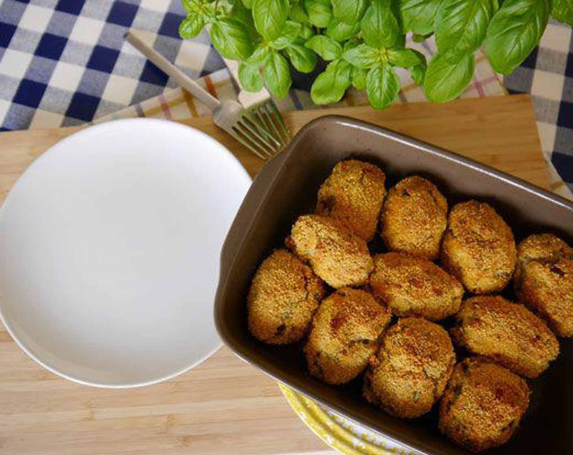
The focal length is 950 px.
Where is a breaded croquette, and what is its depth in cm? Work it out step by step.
Location: (506, 334)
Endpoints: (458, 312), (555, 358)
Apparent size = sqrt((555 - 458)^2 + (358 - 312)^2) = 107 px
Actual size: about 8.5 cm
Distance = focal length * actual size / apparent size = 950 * 8.5 / 107 = 75.5 cm
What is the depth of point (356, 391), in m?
0.76
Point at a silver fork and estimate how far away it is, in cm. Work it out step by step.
Location: (228, 111)
Endpoints: (125, 38), (282, 147)
Apparent size = sqrt((282 - 125)^2 + (147 - 38)^2) = 191 px
Actual size: about 17.8 cm
Distance = focal length * actual size / apparent size = 950 * 17.8 / 191 = 88.5 cm
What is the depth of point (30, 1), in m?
1.04
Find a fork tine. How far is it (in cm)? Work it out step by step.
Location: (254, 139)
Endpoints: (235, 124), (274, 154)
Apparent size = sqrt((274 - 235)^2 + (154 - 124)^2) = 49 px
Actual size: about 4.5 cm
Distance = focal length * actual size / apparent size = 950 * 4.5 / 49 = 87.2 cm
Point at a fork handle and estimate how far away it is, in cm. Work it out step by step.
Location: (173, 72)
Endpoints: (126, 33), (217, 107)
Apparent size = sqrt((217 - 126)^2 + (107 - 33)^2) = 117 px
Actual size: about 11.5 cm
Distance = focal length * actual size / apparent size = 950 * 11.5 / 117 = 93.4 cm
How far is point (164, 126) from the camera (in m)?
0.85
